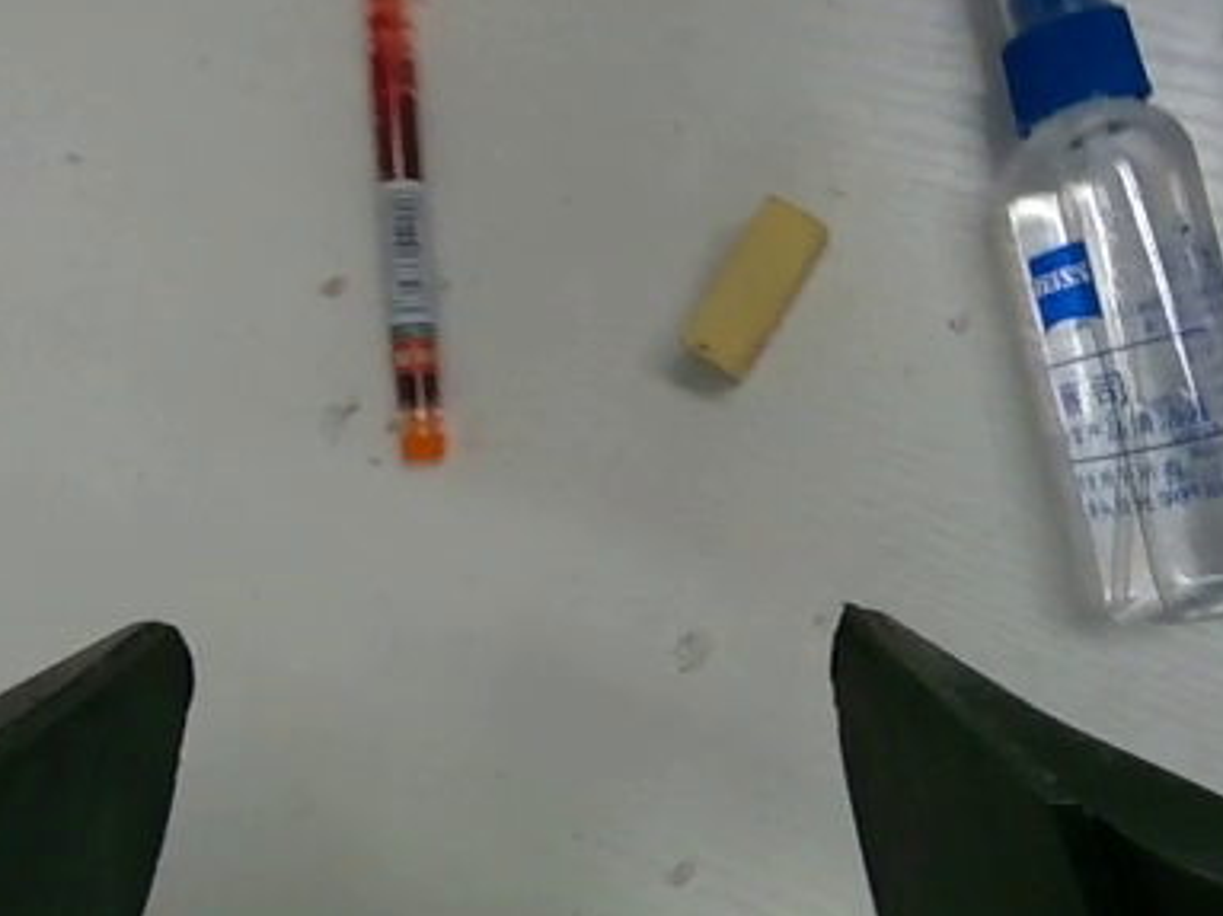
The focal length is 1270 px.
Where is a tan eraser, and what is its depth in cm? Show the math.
Pixel: (755, 288)
Opposite edges: (701, 370), (803, 208)
Apparent size = √((803 − 701)² + (370 − 208)²) = 191 px
Physical size ≈ 3.5 cm
Depth = focal length × physical size / apparent size = 1270 × 3.5 / 191 = 23.3 cm
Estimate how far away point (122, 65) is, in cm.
28.2
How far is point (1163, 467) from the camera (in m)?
0.21
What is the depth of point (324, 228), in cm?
27.2
